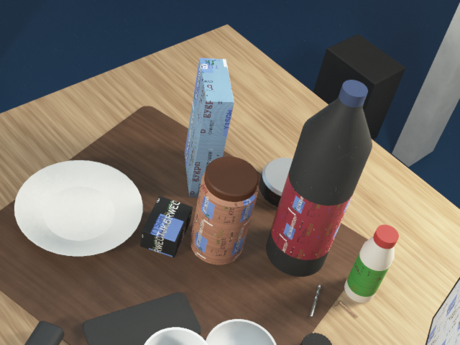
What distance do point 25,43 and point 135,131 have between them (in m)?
1.67

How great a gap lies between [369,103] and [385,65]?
0.14 metres

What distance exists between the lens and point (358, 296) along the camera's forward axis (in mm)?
994

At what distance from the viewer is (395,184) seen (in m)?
1.18

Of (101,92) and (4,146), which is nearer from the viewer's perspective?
(4,146)

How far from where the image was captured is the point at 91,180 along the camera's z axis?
1069mm

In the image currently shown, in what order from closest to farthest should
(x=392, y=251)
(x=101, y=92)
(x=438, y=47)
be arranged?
(x=392, y=251) → (x=101, y=92) → (x=438, y=47)

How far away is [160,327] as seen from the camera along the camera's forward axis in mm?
918

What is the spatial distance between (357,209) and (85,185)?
0.42 m

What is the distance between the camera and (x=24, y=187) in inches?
40.35

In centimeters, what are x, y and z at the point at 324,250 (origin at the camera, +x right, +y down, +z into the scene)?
(13.0, 10.7, 98.7)

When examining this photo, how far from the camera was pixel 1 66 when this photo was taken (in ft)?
8.41

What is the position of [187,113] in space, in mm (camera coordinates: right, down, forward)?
(-71, -100, 1219)

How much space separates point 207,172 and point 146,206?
177 millimetres

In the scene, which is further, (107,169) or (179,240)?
(107,169)

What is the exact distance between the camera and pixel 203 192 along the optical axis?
92.5cm

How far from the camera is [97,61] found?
8.746 ft

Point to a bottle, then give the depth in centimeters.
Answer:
[371, 264], 94.3 centimeters
